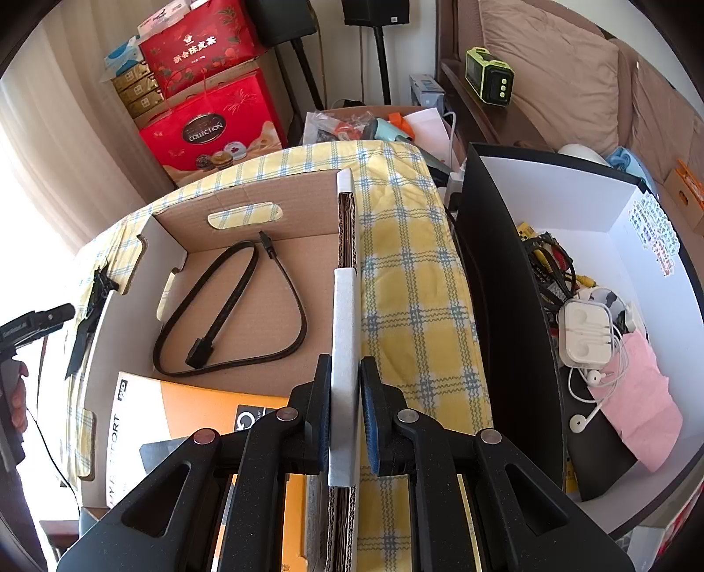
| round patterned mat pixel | round patterned mat not found |
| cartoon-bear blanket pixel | cartoon-bear blanket not visible |
| pixel of the open cardboard box | column 345, row 307 |
